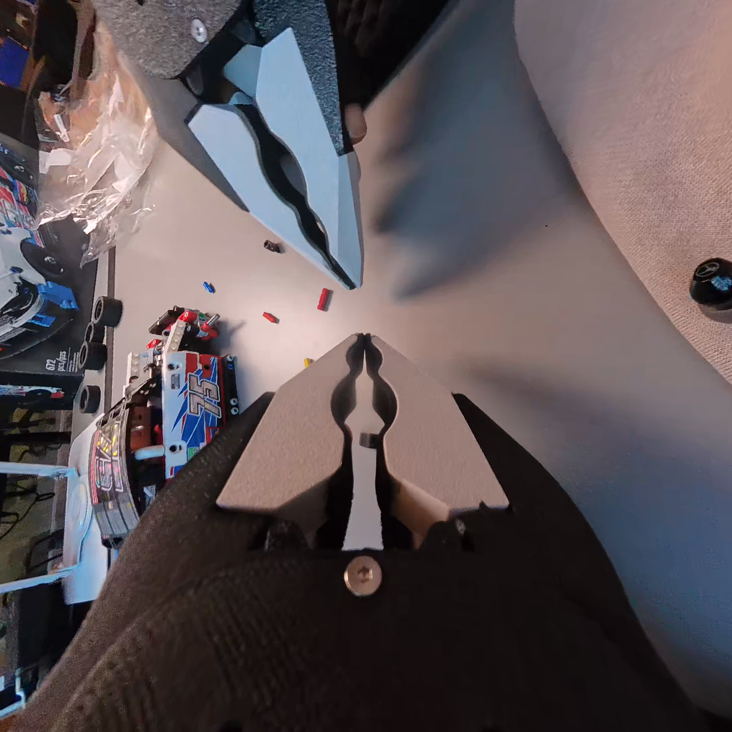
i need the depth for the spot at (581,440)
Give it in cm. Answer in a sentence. In this image, the depth of the spot at (581,440) is roughly 12.4 centimetres.
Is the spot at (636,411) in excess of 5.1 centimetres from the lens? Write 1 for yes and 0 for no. 1
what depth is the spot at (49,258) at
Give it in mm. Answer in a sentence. The spot at (49,258) has a depth from the camera of 505 millimetres.
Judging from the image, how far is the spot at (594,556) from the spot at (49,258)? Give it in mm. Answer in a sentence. The spot at (594,556) and the spot at (49,258) are 751 millimetres apart.
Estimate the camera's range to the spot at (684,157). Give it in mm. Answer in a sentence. The spot at (684,157) appears at a camera distance of 93 millimetres.
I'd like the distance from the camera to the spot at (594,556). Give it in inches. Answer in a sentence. Relative to the camera, the spot at (594,556) sits at a depth of 2.2 inches.
